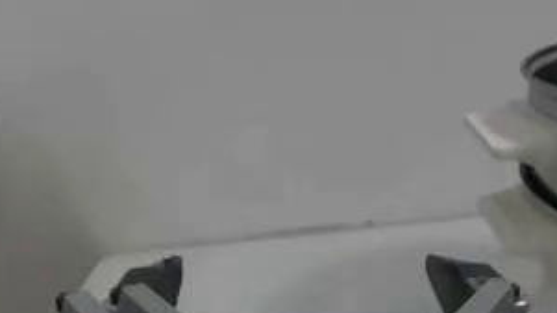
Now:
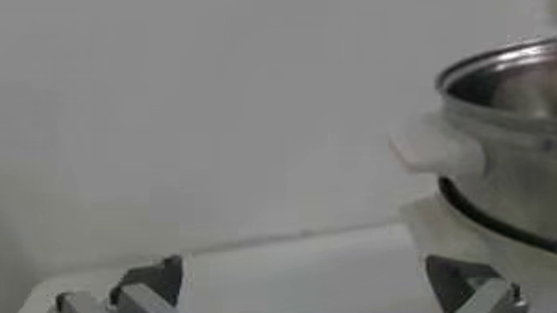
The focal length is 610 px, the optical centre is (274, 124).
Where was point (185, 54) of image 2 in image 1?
[251, 37]
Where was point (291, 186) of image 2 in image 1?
[353, 174]
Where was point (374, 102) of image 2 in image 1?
[443, 91]
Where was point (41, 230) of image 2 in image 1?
[103, 208]
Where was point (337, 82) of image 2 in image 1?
[405, 69]
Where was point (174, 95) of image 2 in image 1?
[239, 78]
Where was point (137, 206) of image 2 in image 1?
[198, 188]
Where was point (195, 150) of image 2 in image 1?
[257, 135]
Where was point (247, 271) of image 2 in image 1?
[306, 258]
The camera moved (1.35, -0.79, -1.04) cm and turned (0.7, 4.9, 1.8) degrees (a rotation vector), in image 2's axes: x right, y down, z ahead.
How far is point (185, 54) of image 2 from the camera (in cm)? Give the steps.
In image 1: (251, 37)
Lens distortion: small
Without the rotation = (251, 37) rotated by (-0.7, -4.9, -1.8) degrees = (196, 46)
Disparity in x = 196 − 185 = 11 px
Pixels from centre = 196 − 274 = -78 px
Depth = (focal length × move right − pixels from centre × move ahead) / disparity = (610 × 1.35 − (-78) × (-1.04)) / 11 = (823.5 − 81.12) / 11 = 742.38 / 11 = 67.5 cm
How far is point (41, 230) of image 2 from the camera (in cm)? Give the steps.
In image 1: (103, 208)
Lens distortion: small
Without the rotation = (103, 208) rotated by (-0.7, -4.9, -1.8) degrees = (48, 224)
Disparity in x = 48 − 41 = 7 px, too small to triangulate
Depth ≈ 70.6 cm
